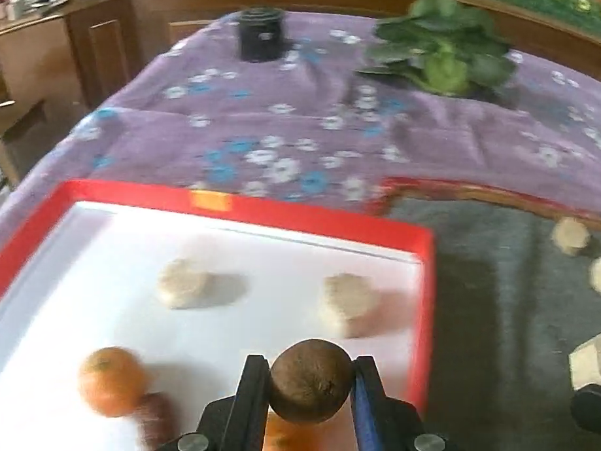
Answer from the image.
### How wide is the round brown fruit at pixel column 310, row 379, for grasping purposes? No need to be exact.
2 cm

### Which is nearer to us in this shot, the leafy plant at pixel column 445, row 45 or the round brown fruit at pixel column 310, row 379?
the round brown fruit

